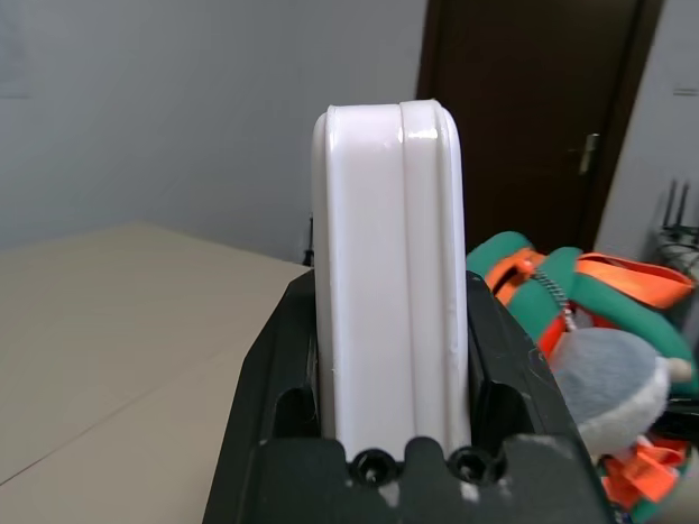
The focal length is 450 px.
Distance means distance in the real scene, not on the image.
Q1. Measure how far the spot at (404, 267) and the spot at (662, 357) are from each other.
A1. 23.1cm

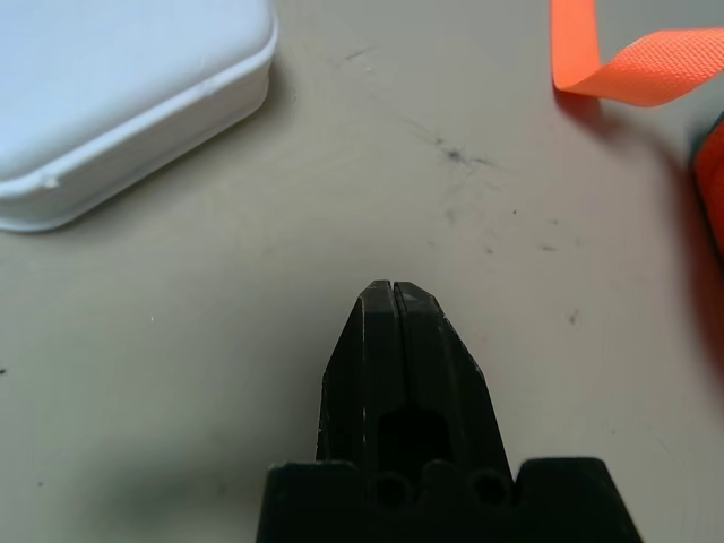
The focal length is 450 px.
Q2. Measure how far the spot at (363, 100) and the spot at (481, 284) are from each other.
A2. 7.2cm

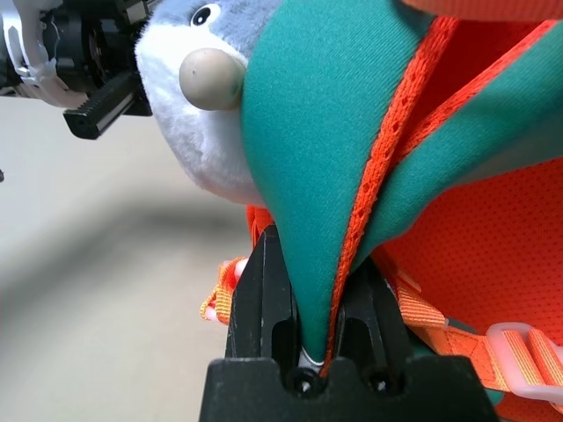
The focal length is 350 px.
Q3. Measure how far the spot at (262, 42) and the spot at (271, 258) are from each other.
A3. 5.5cm

